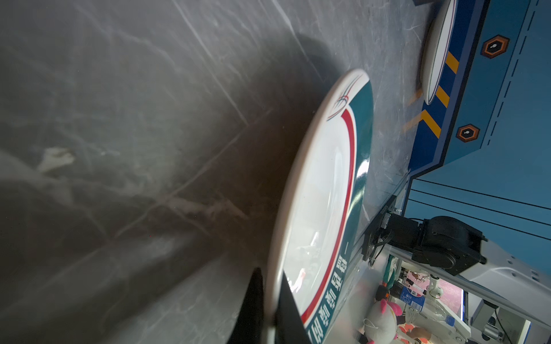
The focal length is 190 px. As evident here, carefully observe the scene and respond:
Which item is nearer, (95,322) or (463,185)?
(95,322)

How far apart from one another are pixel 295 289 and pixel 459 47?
0.718 m

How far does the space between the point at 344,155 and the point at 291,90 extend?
79 millimetres

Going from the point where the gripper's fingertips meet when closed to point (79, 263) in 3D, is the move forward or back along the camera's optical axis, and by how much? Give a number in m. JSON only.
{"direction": "back", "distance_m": 0.032}

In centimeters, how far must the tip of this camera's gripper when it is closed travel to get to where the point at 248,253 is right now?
3.4

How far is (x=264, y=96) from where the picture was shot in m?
0.107

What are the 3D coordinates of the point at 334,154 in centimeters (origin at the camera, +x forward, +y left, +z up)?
(15.6, -5.3, 1.1)

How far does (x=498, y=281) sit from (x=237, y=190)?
1.528 feet

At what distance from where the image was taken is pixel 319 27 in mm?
128

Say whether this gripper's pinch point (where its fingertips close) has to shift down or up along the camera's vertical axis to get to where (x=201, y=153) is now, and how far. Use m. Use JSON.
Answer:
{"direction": "up", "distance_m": 0.057}

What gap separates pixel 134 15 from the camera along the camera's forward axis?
0.060 meters

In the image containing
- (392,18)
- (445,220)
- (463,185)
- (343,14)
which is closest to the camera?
(343,14)

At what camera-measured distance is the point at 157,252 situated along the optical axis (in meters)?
0.082

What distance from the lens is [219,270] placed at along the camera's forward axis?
0.364ft

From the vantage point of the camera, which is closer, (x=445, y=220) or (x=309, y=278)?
(x=309, y=278)

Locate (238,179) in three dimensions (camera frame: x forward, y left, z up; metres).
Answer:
(0.106, 0.017, -0.005)

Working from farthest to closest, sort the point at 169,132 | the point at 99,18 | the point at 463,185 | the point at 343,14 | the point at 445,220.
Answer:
the point at 463,185, the point at 445,220, the point at 343,14, the point at 169,132, the point at 99,18

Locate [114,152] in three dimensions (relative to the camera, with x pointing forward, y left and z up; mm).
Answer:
(64, 52, 5)

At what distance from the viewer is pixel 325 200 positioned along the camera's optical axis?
164mm

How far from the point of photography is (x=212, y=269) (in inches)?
4.21

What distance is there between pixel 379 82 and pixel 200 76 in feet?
0.771

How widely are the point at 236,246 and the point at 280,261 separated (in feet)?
0.176

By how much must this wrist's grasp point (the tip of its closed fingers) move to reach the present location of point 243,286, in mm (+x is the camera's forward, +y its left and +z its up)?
(35, 18, -24)

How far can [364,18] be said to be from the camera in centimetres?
17.0

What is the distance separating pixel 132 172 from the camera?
69 mm

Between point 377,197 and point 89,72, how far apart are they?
41.2cm

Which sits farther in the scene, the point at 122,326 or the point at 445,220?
the point at 445,220
